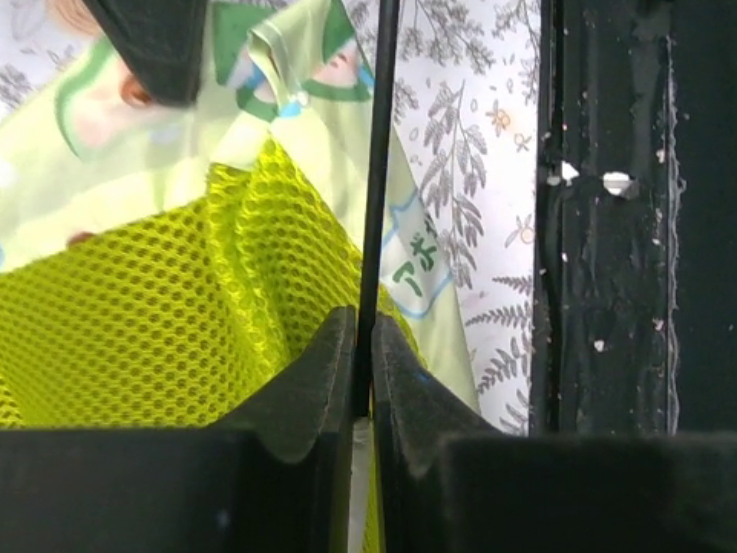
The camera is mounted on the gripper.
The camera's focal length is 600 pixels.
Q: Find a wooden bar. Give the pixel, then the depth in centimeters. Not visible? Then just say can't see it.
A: can't see it
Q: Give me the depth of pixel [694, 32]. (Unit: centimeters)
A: approximately 33.4 cm
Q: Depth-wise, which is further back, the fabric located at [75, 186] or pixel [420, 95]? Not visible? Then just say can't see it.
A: pixel [420, 95]
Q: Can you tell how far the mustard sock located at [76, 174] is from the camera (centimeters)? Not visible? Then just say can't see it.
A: can't see it
